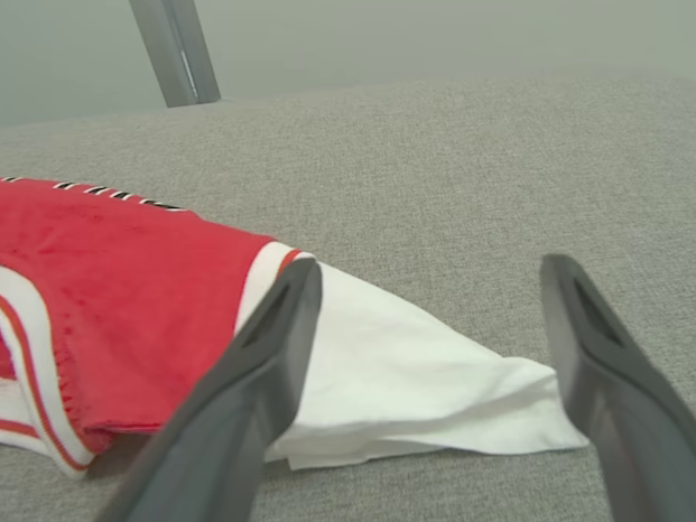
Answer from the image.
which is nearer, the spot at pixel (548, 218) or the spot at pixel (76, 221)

the spot at pixel (76, 221)

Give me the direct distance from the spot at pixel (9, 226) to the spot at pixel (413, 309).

6.6 inches

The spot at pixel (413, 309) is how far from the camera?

8.0 inches

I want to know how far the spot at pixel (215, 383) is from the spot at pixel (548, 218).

9.0 inches

